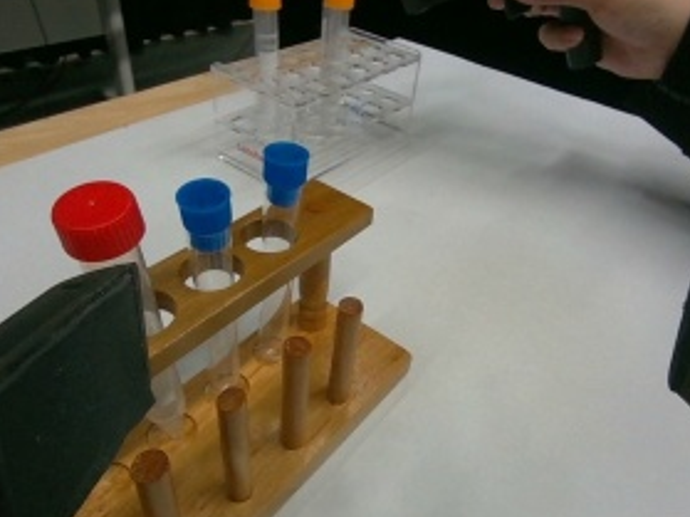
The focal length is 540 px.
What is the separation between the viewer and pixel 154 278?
18.8 centimetres

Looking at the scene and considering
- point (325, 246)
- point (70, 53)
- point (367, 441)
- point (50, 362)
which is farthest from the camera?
point (70, 53)

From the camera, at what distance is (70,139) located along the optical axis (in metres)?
0.474

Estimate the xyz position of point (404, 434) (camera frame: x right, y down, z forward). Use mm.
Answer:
(27, 81, 244)

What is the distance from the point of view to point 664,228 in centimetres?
39.5

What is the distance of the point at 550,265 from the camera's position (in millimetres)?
350

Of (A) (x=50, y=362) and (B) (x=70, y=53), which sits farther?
(B) (x=70, y=53)

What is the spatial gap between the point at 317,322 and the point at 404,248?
0.358 ft

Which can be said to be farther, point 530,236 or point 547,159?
point 547,159

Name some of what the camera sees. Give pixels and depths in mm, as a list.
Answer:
- red-capped tube (97, 221): 135 mm
- wooden rack (255, 275): 194 mm

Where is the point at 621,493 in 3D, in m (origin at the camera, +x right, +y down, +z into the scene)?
(0.121, 0.102, 0.228)

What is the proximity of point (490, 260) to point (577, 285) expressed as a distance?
5.6 cm

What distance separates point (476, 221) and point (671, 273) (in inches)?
5.26

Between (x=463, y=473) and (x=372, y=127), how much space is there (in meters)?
0.337

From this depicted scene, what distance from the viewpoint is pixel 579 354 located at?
29.0 cm

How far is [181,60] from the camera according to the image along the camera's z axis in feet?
7.529

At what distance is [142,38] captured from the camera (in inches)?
91.81

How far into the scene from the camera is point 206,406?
230 mm
